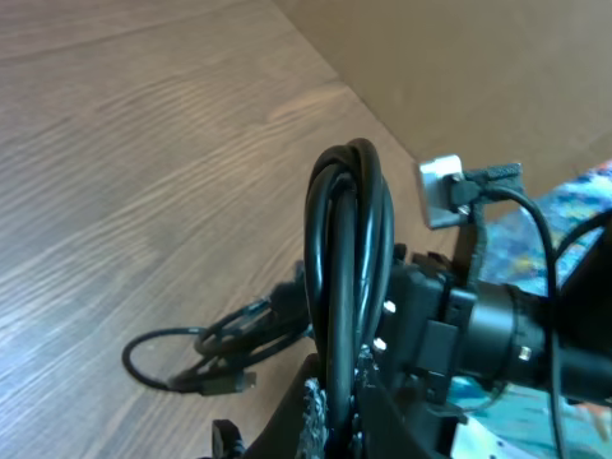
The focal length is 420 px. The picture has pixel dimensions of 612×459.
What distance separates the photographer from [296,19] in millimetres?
831

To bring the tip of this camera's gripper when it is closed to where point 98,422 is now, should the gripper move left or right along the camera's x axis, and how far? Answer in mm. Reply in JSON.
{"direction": "left", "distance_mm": 197}

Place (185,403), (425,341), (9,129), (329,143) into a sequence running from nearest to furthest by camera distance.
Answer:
(425,341), (185,403), (9,129), (329,143)

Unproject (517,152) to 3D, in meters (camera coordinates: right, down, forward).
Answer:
(0.388, -0.142, 0.725)

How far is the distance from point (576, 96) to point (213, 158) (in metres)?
0.578

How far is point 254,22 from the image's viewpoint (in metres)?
0.771

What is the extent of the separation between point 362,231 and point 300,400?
0.038 m

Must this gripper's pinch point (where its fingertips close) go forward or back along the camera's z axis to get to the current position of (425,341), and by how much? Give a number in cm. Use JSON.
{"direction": "forward", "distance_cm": 12.0}

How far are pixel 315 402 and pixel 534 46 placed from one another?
2.429 ft

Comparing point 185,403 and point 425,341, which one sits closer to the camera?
point 425,341

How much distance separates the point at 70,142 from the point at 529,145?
70.3 cm

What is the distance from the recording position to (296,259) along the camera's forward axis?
1.937ft

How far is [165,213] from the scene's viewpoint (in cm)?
51.9

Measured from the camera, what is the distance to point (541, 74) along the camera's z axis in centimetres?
64.2

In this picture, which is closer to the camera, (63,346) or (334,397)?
(334,397)

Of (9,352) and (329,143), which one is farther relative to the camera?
(329,143)

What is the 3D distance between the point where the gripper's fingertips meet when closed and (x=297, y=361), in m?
0.449

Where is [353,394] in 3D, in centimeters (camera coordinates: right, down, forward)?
(0.9, 3.0, 7.4)

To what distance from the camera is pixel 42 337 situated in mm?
404

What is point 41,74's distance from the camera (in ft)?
1.693

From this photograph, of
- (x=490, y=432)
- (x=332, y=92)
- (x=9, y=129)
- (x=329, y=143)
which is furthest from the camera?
(x=332, y=92)

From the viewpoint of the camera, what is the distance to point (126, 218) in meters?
0.492

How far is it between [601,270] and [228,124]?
1.781 feet

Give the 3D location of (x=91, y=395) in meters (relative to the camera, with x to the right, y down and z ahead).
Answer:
(-0.198, 0.155, 0.402)

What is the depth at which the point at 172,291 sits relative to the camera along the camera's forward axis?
0.482 meters

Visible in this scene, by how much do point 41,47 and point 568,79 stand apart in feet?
2.445

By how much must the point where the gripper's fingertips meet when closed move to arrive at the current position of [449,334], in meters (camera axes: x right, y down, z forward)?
(0.067, 0.021, 0.117)
